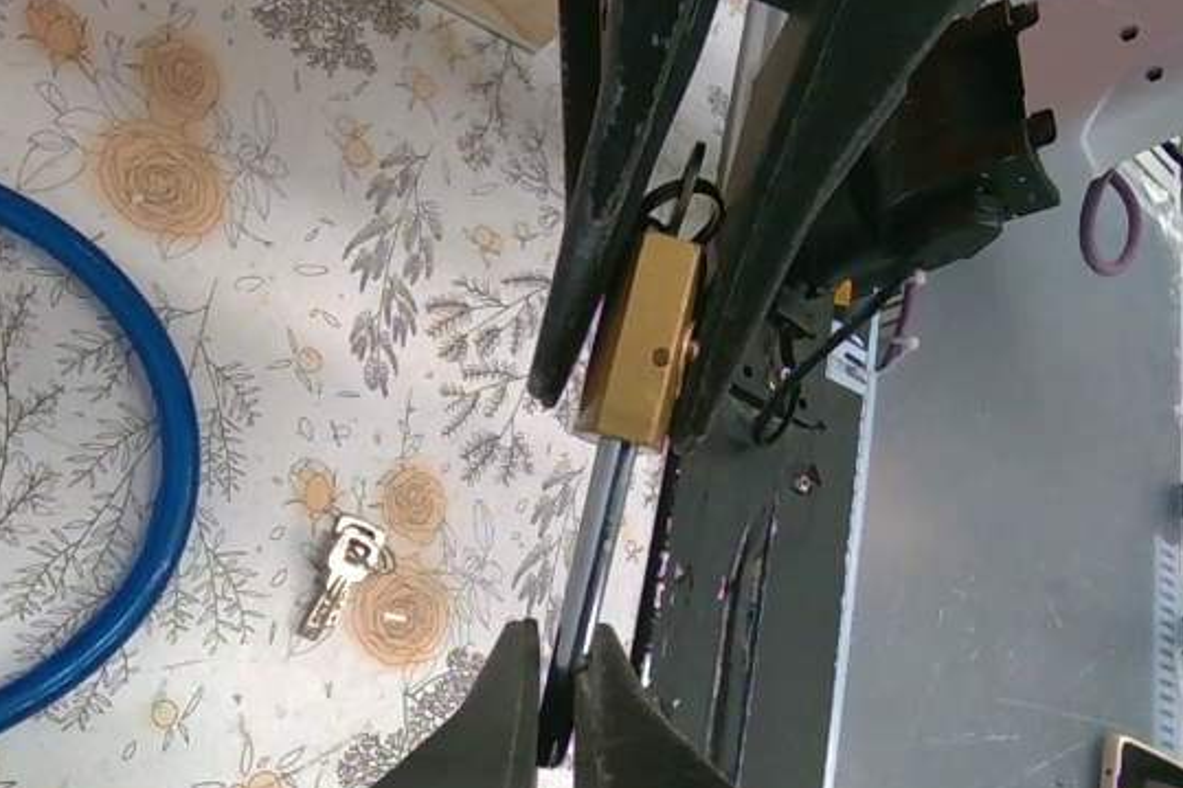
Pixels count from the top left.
What does the small brass padlock measure across? Roughly is fine.
1 centimeter

Say how far the small brass padlock located at <644, 334> is from the small grey key located at <361, 543>. Roughly is fine.
24 centimeters

How big is the small brass padlock along its longest side? Roughly is fine.
3 centimeters

quick check: the small grey key or the small brass padlock closer to cam?
The small brass padlock

